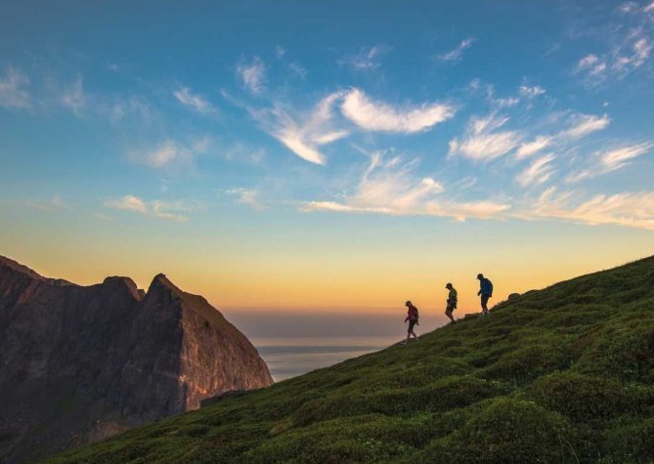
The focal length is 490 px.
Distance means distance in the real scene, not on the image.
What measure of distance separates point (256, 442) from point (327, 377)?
70.7ft

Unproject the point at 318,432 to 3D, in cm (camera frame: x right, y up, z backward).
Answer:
(-42, -936, -2257)

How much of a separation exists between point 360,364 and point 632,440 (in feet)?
123

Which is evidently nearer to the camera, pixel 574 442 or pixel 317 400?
pixel 574 442

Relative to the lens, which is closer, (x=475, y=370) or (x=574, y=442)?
(x=574, y=442)

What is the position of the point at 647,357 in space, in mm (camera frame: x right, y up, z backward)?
(14242, -5590, -22151)

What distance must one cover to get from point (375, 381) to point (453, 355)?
7.86m

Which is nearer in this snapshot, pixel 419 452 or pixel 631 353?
pixel 419 452

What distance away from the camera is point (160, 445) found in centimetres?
3452

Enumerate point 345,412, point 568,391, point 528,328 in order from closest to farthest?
point 568,391 → point 345,412 → point 528,328

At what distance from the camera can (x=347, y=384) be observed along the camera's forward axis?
3900 cm

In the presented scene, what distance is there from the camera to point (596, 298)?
140 ft

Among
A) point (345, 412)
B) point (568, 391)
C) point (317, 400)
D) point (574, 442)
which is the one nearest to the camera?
point (574, 442)

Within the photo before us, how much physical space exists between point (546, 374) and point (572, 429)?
7904 millimetres

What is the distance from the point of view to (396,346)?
57922mm

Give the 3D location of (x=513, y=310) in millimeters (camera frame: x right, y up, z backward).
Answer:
(18660, -7883, -49378)

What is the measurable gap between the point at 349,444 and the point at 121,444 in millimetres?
31268

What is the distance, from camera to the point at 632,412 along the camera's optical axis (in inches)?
708

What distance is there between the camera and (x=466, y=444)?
689 inches

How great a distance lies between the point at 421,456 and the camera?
17695mm

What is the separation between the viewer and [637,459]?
14.7m

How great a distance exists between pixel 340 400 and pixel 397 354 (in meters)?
19.7

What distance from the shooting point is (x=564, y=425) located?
1762 centimetres
